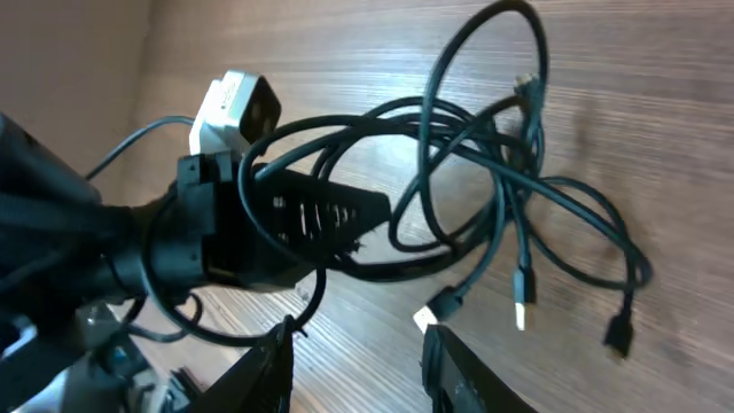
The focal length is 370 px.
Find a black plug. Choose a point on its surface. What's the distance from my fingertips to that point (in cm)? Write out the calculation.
Where the fingertips would meet: pixel (362, 342), depth ~ 9.5 cm
Black plug: pixel (621, 332), depth ~ 24.8 cm
Forward = object depth - fingertip depth = 24.8 - 9.5 = 15.3 cm
Right of the fingertips ~ 17.4 cm
Down from the fingertips ~ 5.0 cm
Distance = sqrt(forward**2 + right**2 + down**2) = sqrt(15.3**2 + 17.4**2 + 5.0**2) = 23.7 cm
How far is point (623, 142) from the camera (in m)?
0.26
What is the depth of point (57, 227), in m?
0.18
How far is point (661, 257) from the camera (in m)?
0.24
